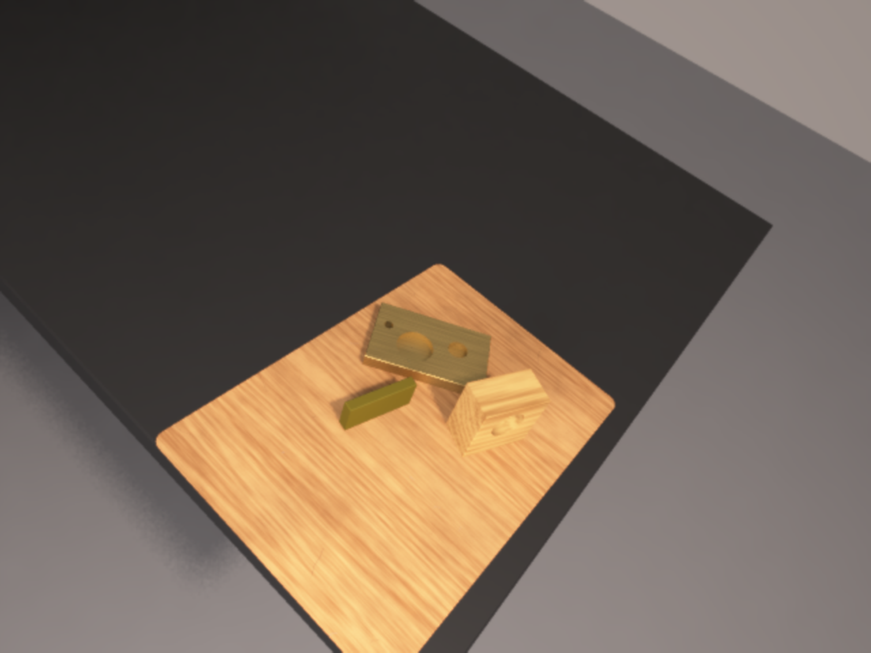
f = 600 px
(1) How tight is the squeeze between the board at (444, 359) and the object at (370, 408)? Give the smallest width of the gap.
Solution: 23 millimeters
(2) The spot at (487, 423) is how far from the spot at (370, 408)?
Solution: 103 millimeters
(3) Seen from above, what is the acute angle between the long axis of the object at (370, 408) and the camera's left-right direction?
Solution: 35 degrees
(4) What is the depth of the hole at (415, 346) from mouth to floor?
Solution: 8 millimeters
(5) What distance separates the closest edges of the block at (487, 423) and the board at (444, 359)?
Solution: 16 millimeters
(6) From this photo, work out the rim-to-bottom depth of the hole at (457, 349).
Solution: 8 millimeters
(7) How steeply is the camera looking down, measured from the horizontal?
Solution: 45 degrees
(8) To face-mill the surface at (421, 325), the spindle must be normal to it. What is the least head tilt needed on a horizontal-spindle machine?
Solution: 89 degrees
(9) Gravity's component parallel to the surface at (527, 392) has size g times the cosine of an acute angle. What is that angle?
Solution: 90 degrees
